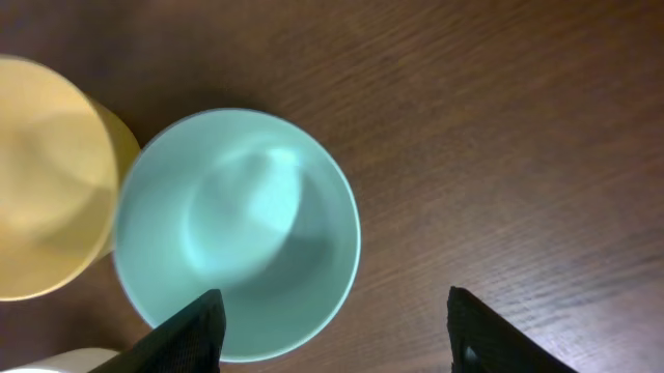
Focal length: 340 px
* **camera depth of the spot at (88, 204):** 21 centimeters
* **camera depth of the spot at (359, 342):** 20 centimeters
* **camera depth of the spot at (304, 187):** 20 centimeters
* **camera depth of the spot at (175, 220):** 20 centimeters
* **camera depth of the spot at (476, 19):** 20 centimeters
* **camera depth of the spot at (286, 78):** 20 centimeters
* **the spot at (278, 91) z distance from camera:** 20 centimeters
